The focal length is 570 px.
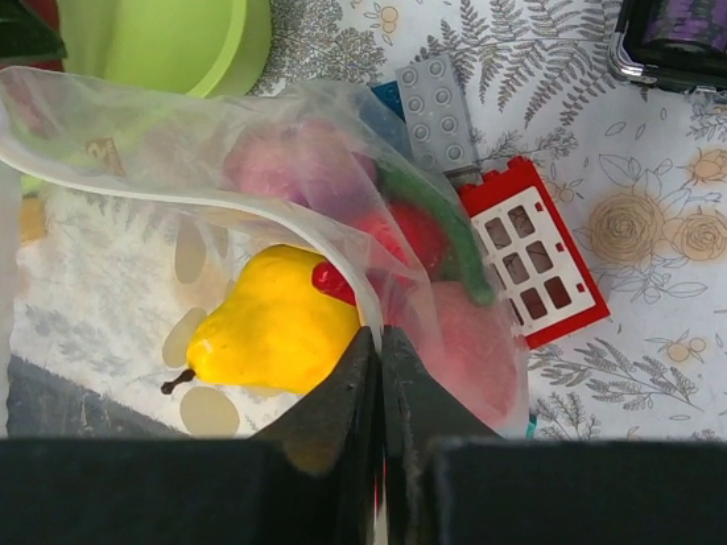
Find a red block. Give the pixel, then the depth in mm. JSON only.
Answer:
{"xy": [532, 269], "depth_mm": 311}

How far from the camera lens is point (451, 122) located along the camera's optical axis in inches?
12.33

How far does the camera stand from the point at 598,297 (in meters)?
0.30

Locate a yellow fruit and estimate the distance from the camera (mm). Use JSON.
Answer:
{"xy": [276, 320], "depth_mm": 258}

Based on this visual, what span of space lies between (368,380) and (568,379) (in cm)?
26.8

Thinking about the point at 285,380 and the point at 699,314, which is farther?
the point at 699,314

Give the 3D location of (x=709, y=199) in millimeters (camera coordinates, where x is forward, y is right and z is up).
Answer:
(308, 193, 40)

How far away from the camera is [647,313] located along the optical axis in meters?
0.32

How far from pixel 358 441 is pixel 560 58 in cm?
31.4

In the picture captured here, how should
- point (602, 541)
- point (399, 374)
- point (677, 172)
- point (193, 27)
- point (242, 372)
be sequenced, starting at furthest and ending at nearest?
point (193, 27), point (677, 172), point (242, 372), point (399, 374), point (602, 541)

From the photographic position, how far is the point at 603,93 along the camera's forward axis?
1.055ft

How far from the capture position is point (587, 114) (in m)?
0.33

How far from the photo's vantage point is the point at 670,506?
31 millimetres

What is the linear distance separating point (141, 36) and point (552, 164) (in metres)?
0.30

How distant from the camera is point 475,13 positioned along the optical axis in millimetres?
341

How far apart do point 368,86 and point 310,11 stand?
66 mm

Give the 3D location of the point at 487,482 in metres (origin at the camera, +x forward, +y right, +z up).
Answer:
(0.032, 0.007, -0.012)

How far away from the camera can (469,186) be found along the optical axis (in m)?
0.33
